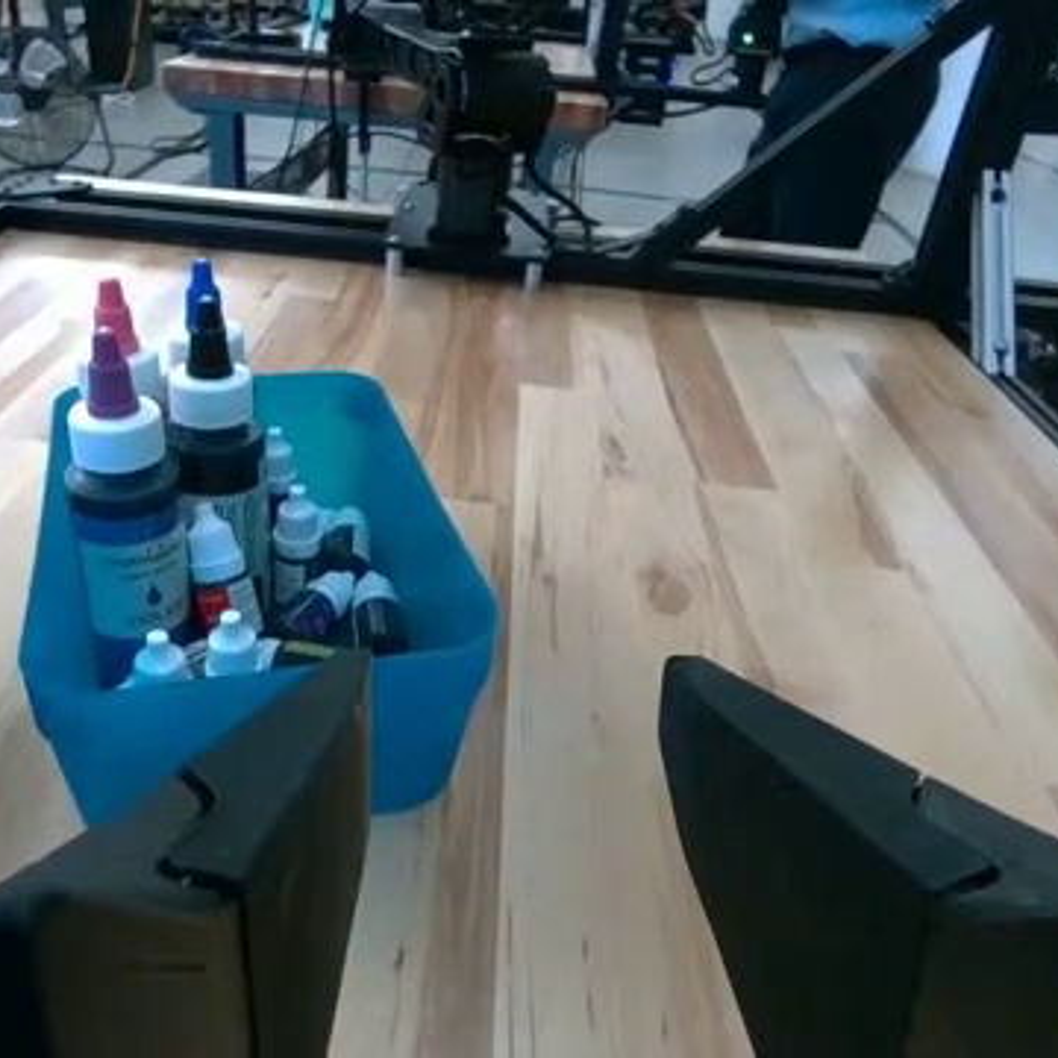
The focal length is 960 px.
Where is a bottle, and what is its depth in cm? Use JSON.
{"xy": [124, 474], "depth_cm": 27.4}
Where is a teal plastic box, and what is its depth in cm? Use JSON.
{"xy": [124, 736], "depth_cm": 23.5}
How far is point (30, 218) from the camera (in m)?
0.764
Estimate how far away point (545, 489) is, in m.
0.467
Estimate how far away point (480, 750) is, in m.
0.314
